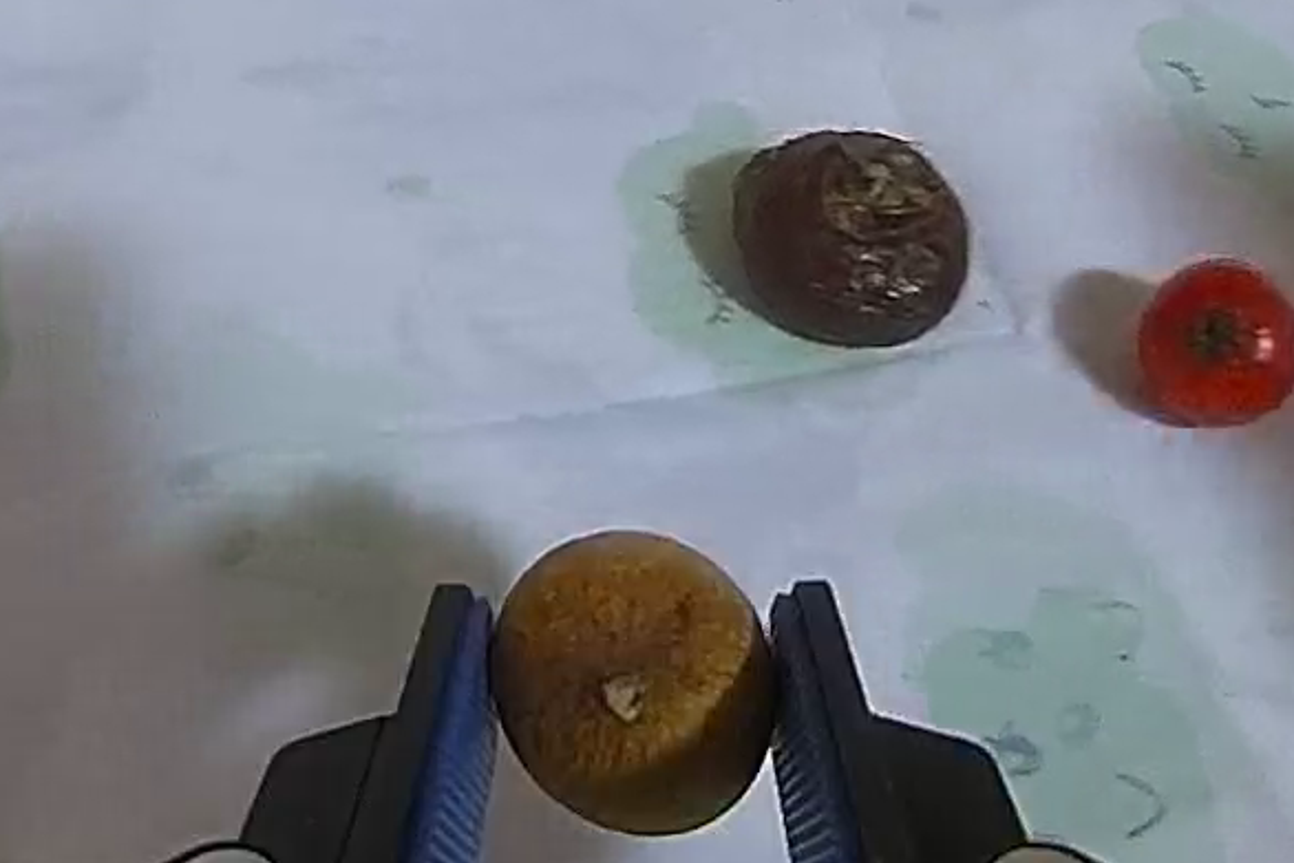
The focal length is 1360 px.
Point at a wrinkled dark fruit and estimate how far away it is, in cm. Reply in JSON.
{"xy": [851, 237], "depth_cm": 21.2}
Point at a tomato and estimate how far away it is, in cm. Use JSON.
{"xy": [1215, 341], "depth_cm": 20.3}
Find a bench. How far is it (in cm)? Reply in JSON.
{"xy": [427, 60], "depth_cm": 26.7}
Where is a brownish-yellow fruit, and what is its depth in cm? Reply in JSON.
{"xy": [630, 683], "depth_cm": 10.9}
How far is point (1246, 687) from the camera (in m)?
0.177
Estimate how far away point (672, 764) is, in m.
0.109
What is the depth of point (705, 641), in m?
0.111
